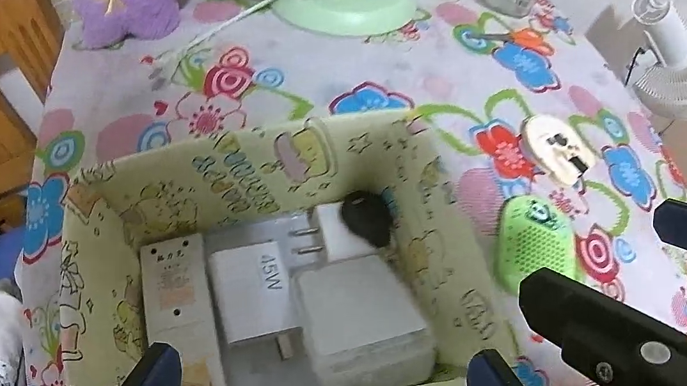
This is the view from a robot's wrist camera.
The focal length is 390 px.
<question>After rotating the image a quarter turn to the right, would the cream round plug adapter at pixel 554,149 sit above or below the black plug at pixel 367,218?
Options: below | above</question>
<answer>below</answer>
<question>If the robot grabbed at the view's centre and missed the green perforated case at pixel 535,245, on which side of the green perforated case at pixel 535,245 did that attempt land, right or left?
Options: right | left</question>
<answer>left</answer>
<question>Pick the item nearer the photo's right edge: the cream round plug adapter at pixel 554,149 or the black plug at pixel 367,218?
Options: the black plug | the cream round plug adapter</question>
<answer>the cream round plug adapter</answer>
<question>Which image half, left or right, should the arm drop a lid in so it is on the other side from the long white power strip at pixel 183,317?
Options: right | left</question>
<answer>right</answer>
